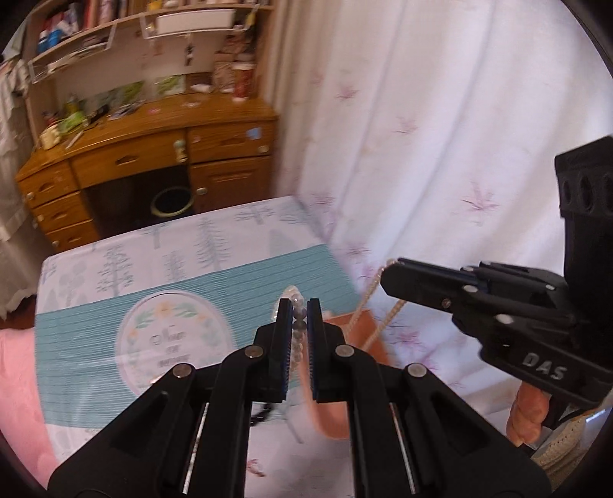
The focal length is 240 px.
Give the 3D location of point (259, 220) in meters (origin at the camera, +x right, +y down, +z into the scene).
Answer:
(-0.091, -0.044, 0.509)

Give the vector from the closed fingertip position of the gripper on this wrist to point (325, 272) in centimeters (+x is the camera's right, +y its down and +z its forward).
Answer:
(4.6, 2.5, 31.8)

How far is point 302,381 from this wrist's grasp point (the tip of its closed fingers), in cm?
23.8

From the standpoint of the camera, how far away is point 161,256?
1.309ft

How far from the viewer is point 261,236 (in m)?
0.479

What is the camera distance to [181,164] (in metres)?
0.792

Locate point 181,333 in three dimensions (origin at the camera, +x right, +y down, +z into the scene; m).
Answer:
(-0.187, 0.144, 0.315)

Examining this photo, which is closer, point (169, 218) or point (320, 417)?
point (320, 417)

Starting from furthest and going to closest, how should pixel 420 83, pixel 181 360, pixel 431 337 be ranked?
pixel 431 337
pixel 420 83
pixel 181 360

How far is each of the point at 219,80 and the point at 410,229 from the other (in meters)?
1.124

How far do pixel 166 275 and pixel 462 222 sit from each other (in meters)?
0.514

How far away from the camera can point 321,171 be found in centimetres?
66.4

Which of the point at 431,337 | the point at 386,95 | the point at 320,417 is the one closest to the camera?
the point at 320,417

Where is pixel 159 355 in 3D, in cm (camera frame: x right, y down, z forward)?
(-21.6, 17.5, 28.1)

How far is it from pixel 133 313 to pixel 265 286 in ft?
0.801

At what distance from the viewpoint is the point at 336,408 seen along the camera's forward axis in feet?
0.913

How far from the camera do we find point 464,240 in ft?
1.019

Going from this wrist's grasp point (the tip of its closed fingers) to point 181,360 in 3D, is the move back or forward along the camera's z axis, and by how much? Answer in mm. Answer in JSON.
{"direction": "forward", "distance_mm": 156}

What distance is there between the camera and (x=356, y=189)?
542 millimetres

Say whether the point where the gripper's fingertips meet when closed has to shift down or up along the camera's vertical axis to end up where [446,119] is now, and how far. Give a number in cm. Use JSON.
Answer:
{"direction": "up", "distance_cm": 23.3}

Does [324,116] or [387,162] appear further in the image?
[324,116]

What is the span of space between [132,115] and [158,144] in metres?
0.286

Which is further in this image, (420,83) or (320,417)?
(420,83)

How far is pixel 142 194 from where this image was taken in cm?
78.9

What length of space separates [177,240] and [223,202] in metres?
0.607

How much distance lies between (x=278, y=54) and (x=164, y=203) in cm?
86.9

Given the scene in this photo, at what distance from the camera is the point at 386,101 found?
39.6 centimetres
